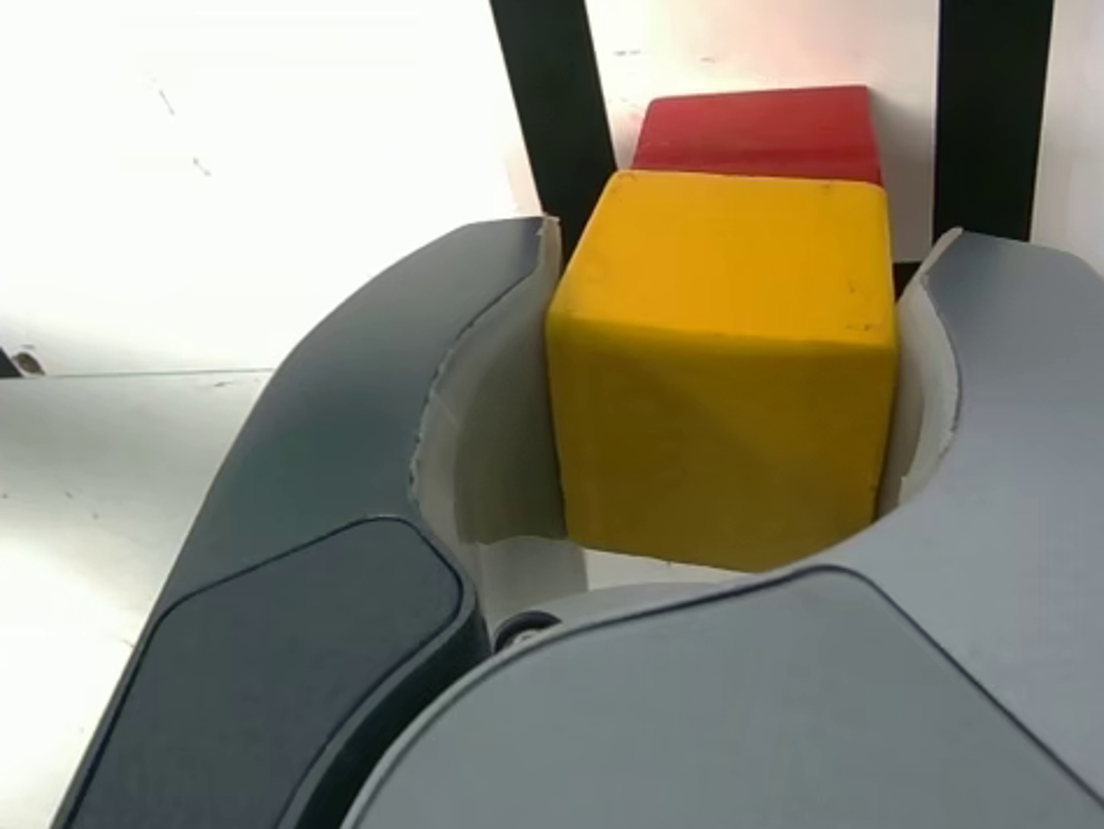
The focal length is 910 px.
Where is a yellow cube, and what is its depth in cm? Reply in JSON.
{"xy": [720, 317], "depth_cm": 10.3}
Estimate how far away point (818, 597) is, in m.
0.06
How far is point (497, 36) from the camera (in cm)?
17.5
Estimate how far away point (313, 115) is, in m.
0.19
